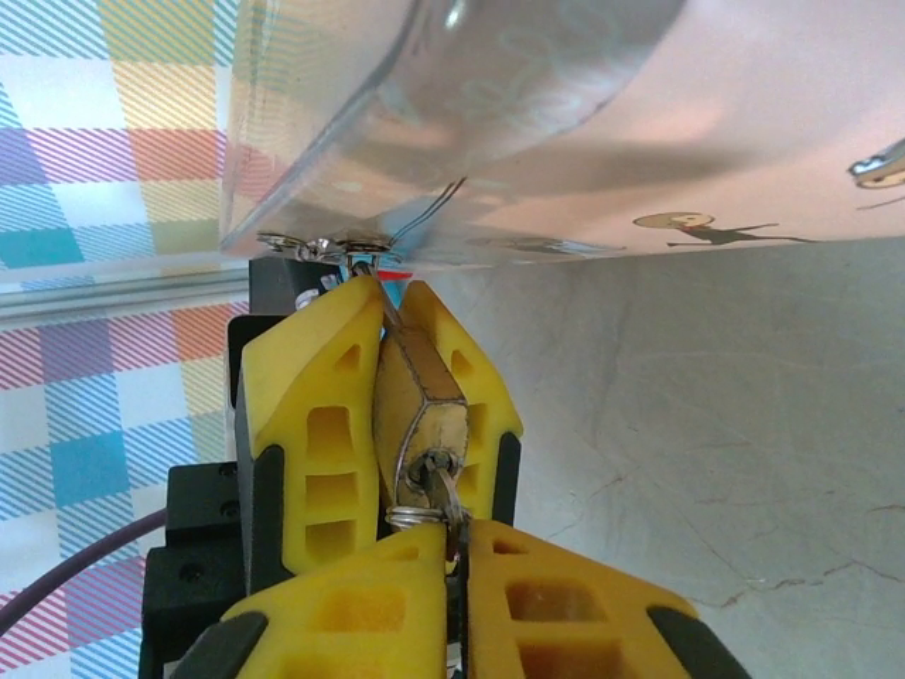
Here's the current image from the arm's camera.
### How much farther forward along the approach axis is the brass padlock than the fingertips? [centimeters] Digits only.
1.1

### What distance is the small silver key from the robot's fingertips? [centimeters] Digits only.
1.0

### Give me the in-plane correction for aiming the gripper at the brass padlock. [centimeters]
0.6 left and 2.2 up

